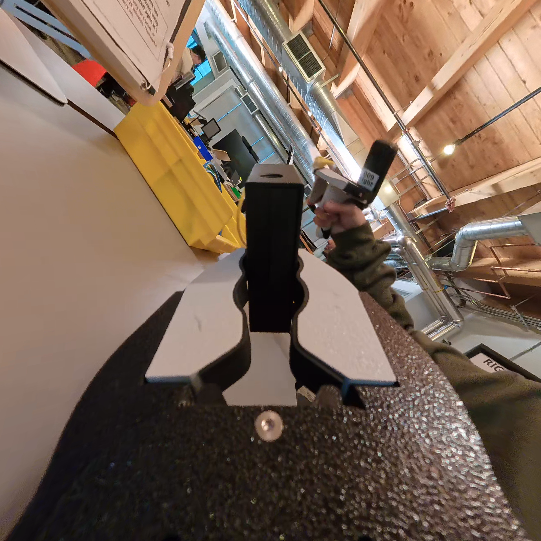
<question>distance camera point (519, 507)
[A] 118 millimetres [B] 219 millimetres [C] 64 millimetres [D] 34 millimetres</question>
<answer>[B] 219 millimetres</answer>
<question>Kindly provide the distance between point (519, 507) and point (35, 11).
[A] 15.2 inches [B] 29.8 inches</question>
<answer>[B] 29.8 inches</answer>
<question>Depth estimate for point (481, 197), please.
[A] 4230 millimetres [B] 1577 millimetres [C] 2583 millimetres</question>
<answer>[C] 2583 millimetres</answer>
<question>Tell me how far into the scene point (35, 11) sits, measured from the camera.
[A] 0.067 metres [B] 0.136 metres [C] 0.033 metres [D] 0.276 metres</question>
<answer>[D] 0.276 metres</answer>
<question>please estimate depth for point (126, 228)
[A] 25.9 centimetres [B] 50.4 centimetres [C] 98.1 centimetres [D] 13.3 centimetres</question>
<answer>[A] 25.9 centimetres</answer>
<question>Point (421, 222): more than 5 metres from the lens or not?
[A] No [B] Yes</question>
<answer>[A] No</answer>
